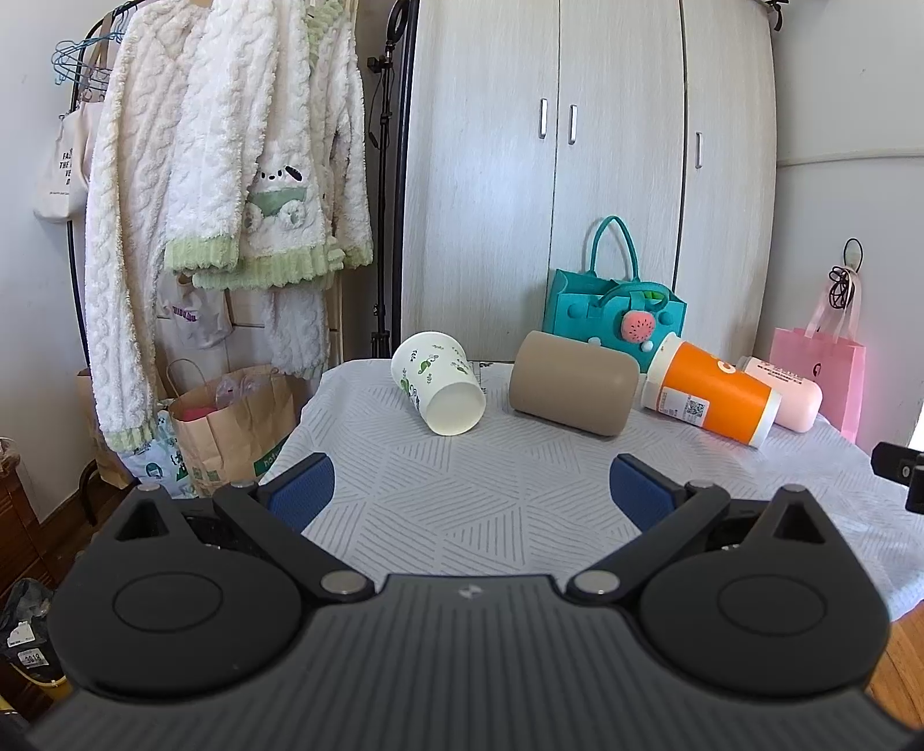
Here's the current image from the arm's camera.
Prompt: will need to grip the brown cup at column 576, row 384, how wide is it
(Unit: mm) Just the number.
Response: 73

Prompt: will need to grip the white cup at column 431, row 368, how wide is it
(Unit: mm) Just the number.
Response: 58

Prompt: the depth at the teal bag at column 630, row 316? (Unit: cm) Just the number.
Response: 81.3

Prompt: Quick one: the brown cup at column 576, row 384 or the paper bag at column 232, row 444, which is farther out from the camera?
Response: paper bag

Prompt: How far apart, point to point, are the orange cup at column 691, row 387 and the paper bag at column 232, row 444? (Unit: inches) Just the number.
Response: 34.6

